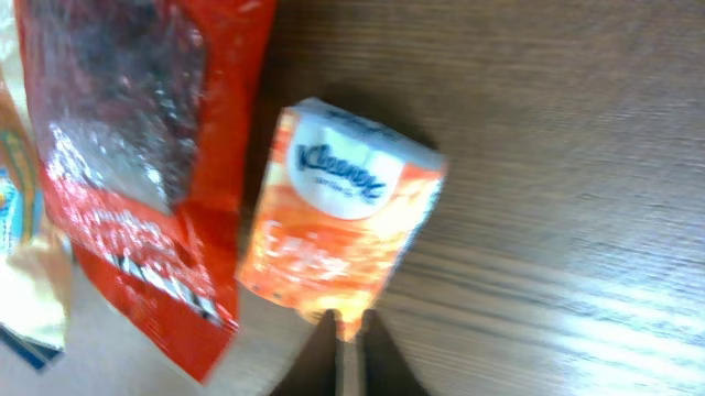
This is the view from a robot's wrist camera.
[request] How about the orange Kleenex pack @ (x=350, y=188), does it exceed 20 mm across?
[reply] Yes.
[request] I'd like to know the distance between the orange Kleenex pack @ (x=350, y=188) and the red bag @ (x=143, y=66). Roughly is fine.
[reply] 76 mm.
[request] How long does the orange Kleenex pack @ (x=350, y=188) measure from end to end? Roughly is fine.
[reply] 73 mm.
